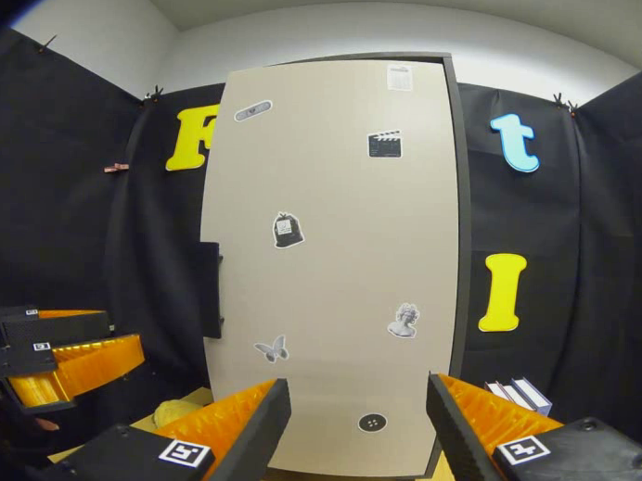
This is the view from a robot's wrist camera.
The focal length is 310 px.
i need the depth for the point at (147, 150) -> ~0.974 m
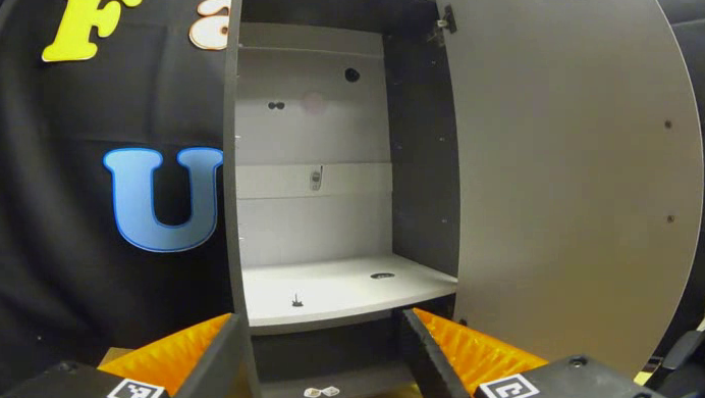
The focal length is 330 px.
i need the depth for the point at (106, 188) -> ~0.647 m
